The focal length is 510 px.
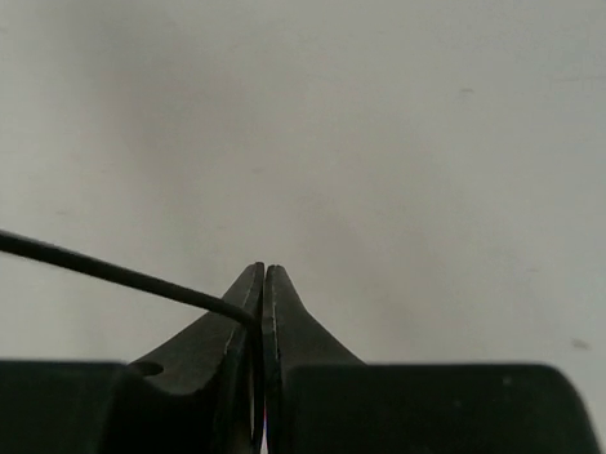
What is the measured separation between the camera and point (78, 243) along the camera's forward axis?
0.36 m

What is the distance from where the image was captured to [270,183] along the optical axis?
0.38 metres

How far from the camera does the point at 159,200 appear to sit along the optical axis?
37.6 cm

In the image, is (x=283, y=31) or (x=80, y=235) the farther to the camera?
(x=283, y=31)

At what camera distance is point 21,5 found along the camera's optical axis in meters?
0.45

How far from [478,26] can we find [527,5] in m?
0.05

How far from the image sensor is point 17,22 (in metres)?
0.44

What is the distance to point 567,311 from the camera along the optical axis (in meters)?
0.35

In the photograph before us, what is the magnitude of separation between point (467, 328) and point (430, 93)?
0.19 metres

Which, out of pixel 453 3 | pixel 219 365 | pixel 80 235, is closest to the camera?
pixel 219 365

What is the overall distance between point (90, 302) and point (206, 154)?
139mm

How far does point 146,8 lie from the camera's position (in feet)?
1.47

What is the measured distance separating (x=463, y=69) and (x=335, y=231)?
18.2 cm

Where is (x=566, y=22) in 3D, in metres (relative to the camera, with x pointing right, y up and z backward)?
(0.229, 0.177, -0.440)

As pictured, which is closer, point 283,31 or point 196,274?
point 196,274

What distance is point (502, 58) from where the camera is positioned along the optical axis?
426 mm

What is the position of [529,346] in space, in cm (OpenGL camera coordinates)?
(14.9, -7.9, -33.8)

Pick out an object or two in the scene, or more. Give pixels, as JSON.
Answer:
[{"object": "thin black cable", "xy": [30, 246]}]
